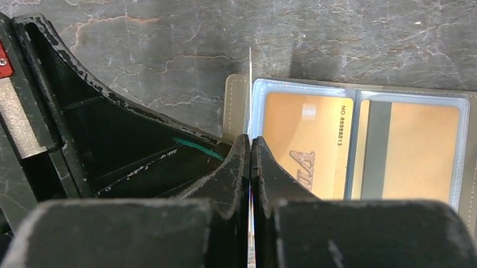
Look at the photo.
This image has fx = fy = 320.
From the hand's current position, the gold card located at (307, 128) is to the right.
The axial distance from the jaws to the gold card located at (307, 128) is 1.3 inches.
